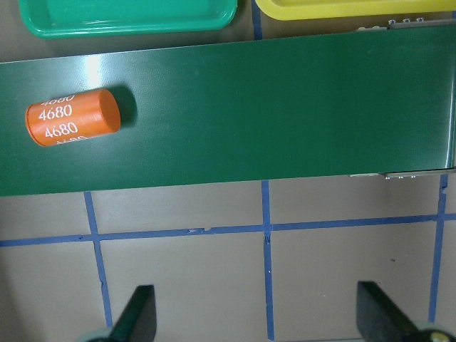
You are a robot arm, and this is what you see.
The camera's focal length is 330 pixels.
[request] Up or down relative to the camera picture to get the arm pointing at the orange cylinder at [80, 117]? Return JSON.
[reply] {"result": "up"}
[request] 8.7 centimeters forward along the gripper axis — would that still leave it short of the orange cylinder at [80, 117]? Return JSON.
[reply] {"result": true}
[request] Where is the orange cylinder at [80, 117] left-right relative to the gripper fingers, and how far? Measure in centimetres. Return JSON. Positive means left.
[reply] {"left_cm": 17}
